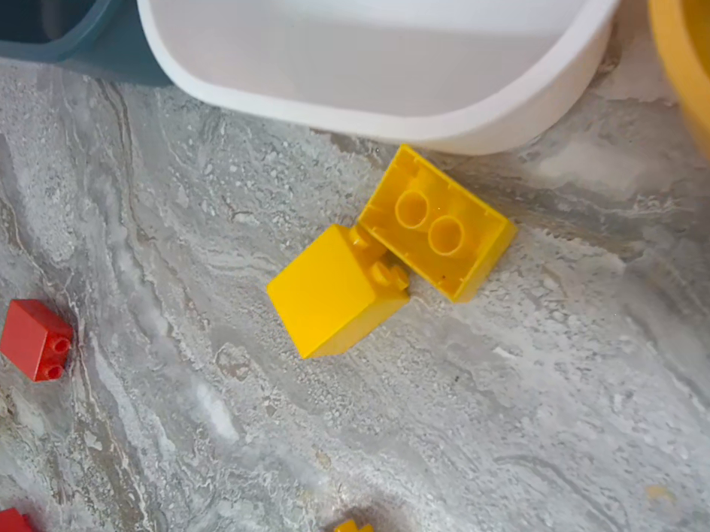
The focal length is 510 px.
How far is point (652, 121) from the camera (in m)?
0.168
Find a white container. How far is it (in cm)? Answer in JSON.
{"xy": [404, 12], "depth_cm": 20.2}
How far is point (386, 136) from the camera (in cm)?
13.7
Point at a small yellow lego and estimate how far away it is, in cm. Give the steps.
Pixel: (444, 231)
Opposite edges: (379, 185), (491, 268)
Span in pixels = sqrt((491 - 379)**2 + (268 - 185)**2) = 139 px
Physical span ~ 4.9 cm
Depth = focal length * physical span / span in pixels = 510 * 4.9 / 139 = 18.0 cm
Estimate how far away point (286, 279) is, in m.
0.194
